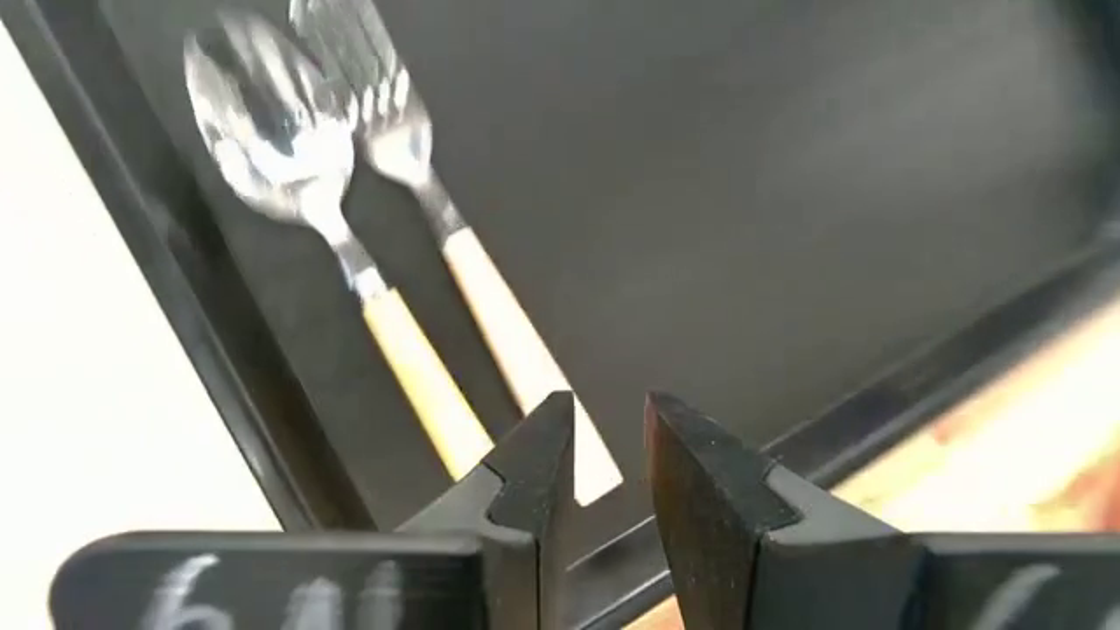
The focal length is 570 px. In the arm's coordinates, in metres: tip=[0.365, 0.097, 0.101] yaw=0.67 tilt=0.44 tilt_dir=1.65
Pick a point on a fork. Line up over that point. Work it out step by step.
Fork: pixel (508, 342)
Where the gripper would land: (520, 375)
Error right in the image ≈ -0.004 m
Error up in the image ≈ 0.012 m
Image right, in the arm's axes = (cos(yaw), sin(yaw)) = (cos(0.67), sin(0.67)) = (0.784, 0.621)
Image up, in the arm's axes = (-sin(yaw), cos(yaw)) = (-0.621, 0.784)
Move = error right * image right + error up * image up = -0.004 * (0.784, 0.621) + 0.012 * (-0.621, 0.784) = (-0.011, 0.007) m
Target = tip + move = (0.365, 0.097) + (-0.011, 0.007) = (0.354, 0.104) m
Distance to move = sqrt((-0.011)^2 + 0.007^2) = 0.013 m
Lined up before the move (within 0.02 m)? 0.013 < 0.02, so yes
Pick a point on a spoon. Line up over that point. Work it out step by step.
Spoon: pixel (394, 342)
Where the gripper would land: (520, 375)
Error right in the image ≈ -0.045 m
Error up in the image ≈ 0.013 m
Image right, in the arm's axes = (cos(yaw), sin(yaw)) = (cos(0.67), sin(0.67)) = (0.784, 0.621)
Image up, in the arm's axes = (-sin(yaw), cos(yaw)) = (-0.621, 0.784)
Move = error right * image right + error up * image up = -0.045 * (0.784, 0.621) + 0.013 * (-0.621, 0.784) = (-0.043, -0.018) m
Target = tip + move = (0.365, 0.097) + (-0.043, -0.018) = (0.322, 0.079) m
Distance to move = sqrt((-0.043)^2 + (-0.018)^2) = 0.047 m
Lined up before the move (within 0.02 m)? 0.047 >= 0.02, so no
